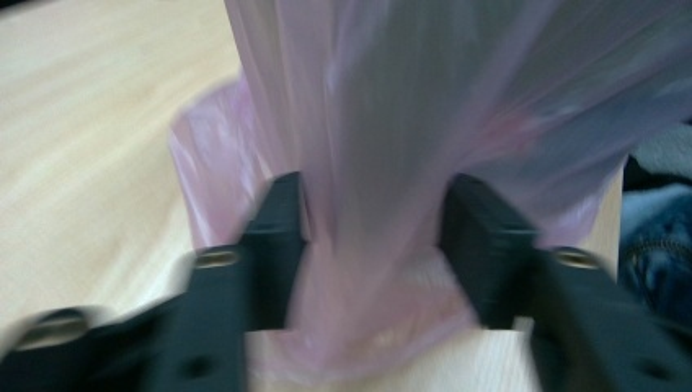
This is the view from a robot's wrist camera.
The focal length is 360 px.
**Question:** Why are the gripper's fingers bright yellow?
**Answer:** They aren't yellow; they're black.

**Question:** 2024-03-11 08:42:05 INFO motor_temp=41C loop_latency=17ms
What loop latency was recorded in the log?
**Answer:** The recorded loop latency was 17 ms.

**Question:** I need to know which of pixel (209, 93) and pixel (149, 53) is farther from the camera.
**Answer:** Pixel (149, 53).

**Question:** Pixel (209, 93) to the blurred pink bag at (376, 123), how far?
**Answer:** 26.2 cm.

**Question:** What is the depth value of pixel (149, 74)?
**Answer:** 32.8 cm.

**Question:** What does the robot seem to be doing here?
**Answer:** Handling a thin plastic bag

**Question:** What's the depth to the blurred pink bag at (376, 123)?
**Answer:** 8.6 cm.

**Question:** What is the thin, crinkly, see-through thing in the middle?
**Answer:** A plastic bag

